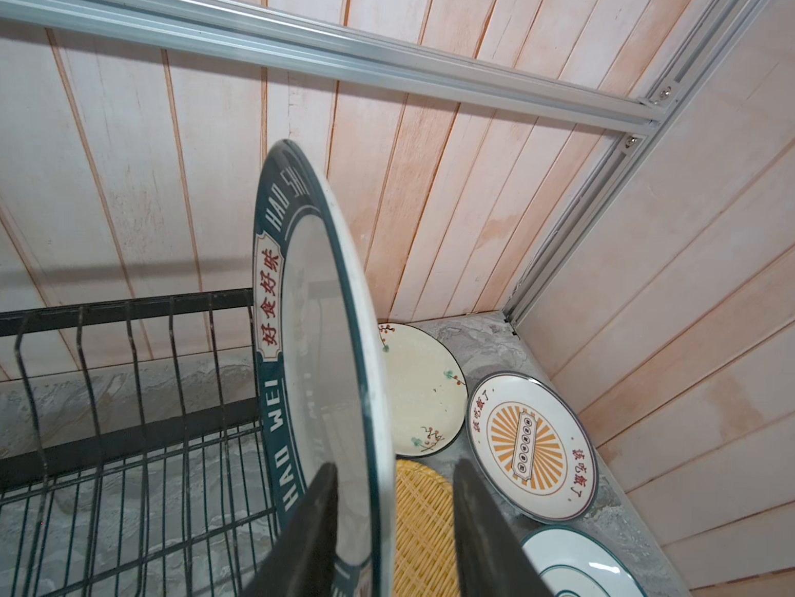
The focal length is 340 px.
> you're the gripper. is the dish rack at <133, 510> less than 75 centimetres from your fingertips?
Yes.
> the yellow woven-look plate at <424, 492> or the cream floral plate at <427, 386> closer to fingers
The yellow woven-look plate.
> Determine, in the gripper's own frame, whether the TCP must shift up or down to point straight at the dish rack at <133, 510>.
Down.
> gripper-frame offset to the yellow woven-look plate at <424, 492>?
Right 3.9 centimetres; down 31.3 centimetres; forward 20.4 centimetres.
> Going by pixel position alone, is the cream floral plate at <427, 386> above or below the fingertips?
Above.
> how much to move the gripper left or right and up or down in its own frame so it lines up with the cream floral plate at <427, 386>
Right 5.4 centimetres; down 28.3 centimetres.
